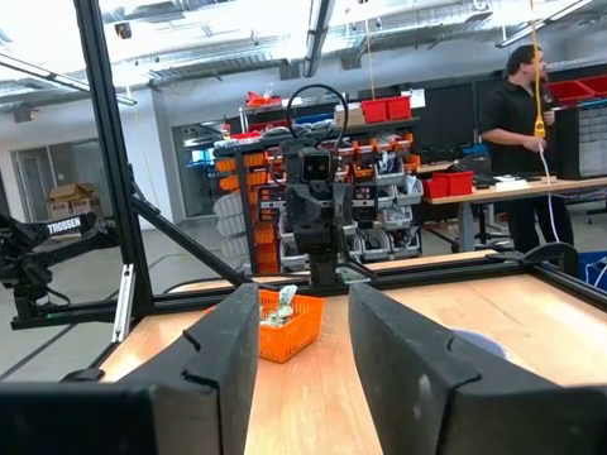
Prompt: In the approach direction, what's the distance between the fingertips and the orange bin at (283, 340) (cm)? No need to be exact. Spell it out.
Response: Thirty-five centimetres

Prompt: gripper cam: up or down to line up with the orange bin at (283, 340)?
Response: Down

